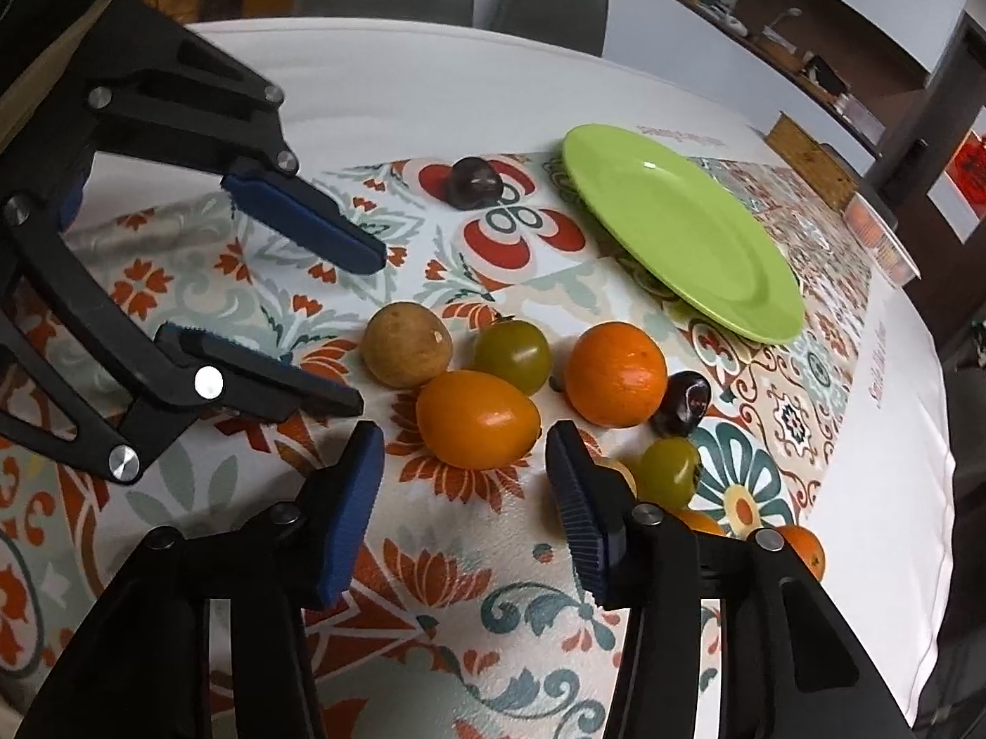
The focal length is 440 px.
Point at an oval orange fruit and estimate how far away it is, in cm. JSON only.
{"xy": [476, 421], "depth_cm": 11.7}
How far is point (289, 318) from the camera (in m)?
0.149
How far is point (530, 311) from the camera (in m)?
0.188
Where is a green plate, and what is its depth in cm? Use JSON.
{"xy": [671, 215], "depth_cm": 29.0}
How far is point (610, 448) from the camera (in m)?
0.156
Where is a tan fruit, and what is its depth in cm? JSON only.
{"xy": [406, 345], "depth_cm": 13.0}
